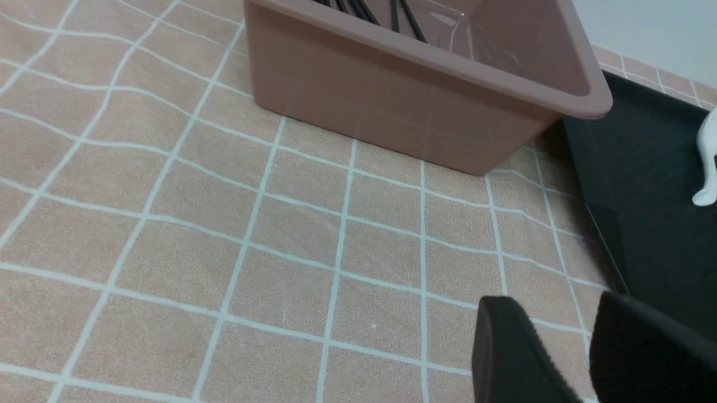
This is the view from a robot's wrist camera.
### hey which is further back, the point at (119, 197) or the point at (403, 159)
The point at (403, 159)

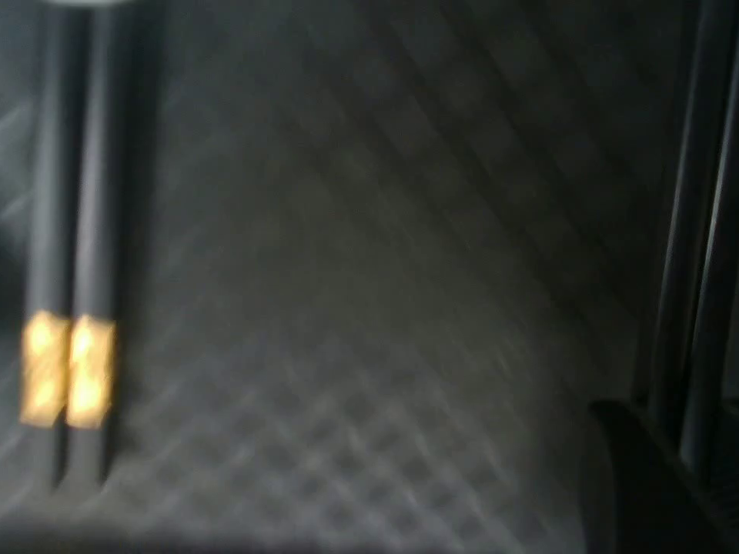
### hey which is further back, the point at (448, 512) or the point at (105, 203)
The point at (448, 512)

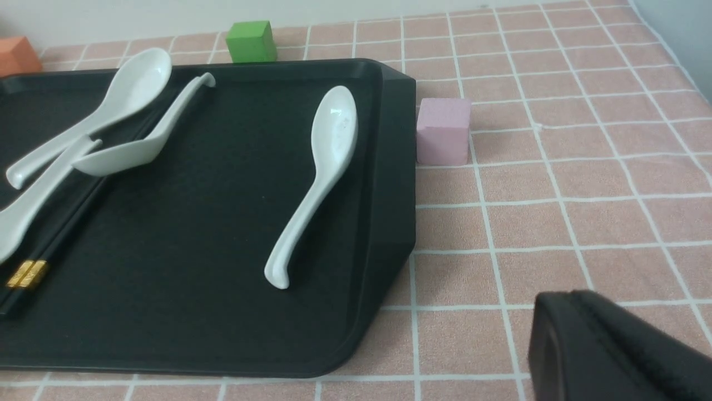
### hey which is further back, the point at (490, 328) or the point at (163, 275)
The point at (163, 275)

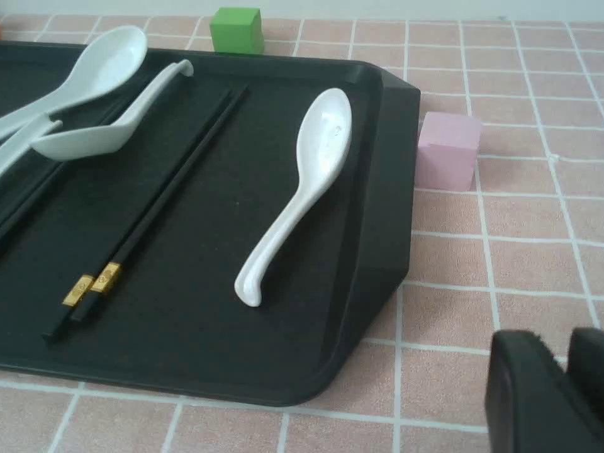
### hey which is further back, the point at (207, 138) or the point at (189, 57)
The point at (189, 57)

